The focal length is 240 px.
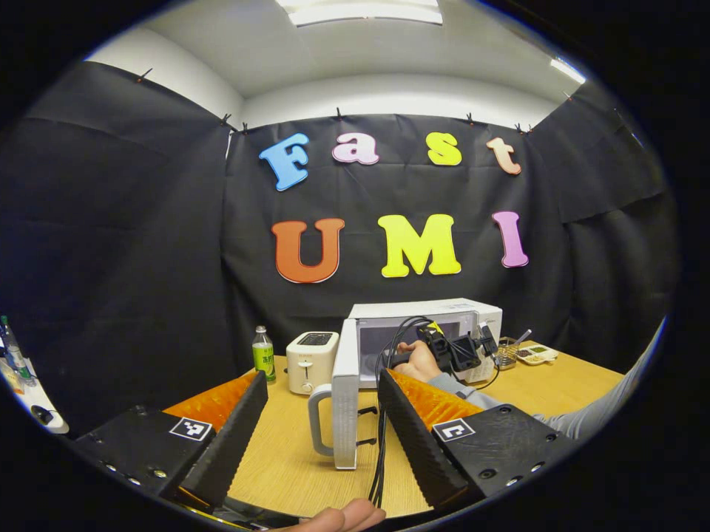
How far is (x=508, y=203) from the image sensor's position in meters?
0.916

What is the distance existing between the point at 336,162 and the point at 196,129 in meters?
0.691

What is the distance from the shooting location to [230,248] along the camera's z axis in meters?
0.858

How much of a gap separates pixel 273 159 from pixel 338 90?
109.3 cm

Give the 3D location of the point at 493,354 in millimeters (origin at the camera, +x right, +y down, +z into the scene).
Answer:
(299, 207, 406)

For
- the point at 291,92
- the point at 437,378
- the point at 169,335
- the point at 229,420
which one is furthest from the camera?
the point at 291,92

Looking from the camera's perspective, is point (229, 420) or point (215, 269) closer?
point (229, 420)

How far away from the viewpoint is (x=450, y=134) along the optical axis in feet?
3.278

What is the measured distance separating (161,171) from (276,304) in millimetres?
754

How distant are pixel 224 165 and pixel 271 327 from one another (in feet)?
2.816

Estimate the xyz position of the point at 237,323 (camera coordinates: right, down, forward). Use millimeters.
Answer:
(-472, 267, 852)

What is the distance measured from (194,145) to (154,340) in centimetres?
89.7

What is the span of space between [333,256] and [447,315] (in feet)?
1.748

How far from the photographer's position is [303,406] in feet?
1.458

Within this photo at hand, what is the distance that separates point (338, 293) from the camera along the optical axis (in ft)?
2.927

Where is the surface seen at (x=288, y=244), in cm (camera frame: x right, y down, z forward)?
(-26.3, -10.0, 91.5)

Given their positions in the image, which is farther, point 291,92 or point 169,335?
point 291,92

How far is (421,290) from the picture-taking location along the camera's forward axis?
892 mm

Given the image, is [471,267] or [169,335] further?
[471,267]

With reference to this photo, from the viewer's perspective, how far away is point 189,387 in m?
0.587

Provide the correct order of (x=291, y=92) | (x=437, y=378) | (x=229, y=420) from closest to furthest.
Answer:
(x=229, y=420), (x=437, y=378), (x=291, y=92)

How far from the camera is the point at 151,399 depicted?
0.427 m

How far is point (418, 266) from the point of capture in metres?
0.907
